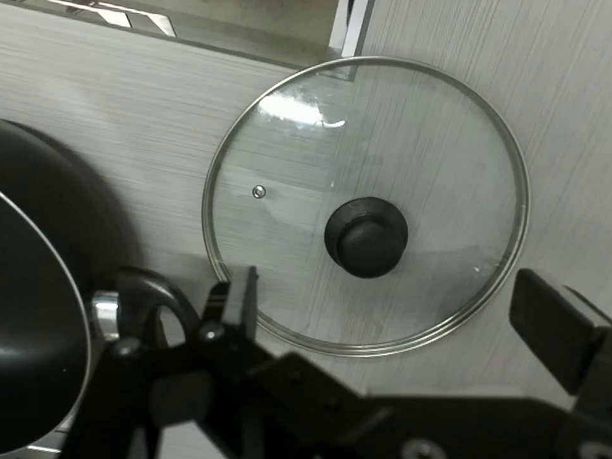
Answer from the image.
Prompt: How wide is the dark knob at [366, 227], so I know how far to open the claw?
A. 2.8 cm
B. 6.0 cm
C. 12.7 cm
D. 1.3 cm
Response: B. 6.0 cm

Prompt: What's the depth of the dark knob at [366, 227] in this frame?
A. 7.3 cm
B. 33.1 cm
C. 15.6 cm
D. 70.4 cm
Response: B. 33.1 cm

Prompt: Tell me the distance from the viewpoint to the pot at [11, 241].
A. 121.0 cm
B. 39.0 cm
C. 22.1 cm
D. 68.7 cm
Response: B. 39.0 cm

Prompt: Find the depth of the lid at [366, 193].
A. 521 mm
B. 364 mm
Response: B. 364 mm

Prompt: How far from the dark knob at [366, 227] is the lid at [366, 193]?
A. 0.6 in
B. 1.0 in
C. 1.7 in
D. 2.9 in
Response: C. 1.7 in

